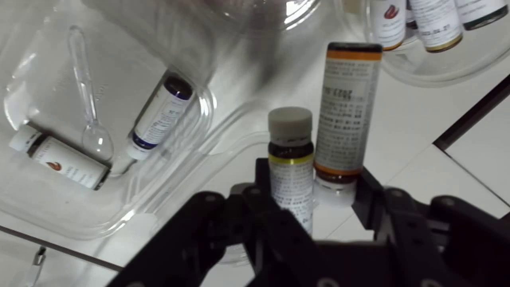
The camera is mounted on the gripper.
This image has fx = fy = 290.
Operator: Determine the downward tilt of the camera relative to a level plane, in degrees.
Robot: 60°.
